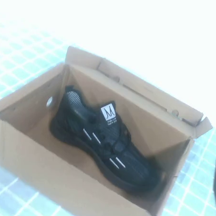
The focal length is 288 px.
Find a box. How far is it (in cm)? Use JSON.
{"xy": [36, 157], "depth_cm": 46.4}
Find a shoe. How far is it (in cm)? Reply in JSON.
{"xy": [104, 140], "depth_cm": 57.6}
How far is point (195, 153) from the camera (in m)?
0.729
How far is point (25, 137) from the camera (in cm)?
44.9
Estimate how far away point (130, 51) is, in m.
0.805
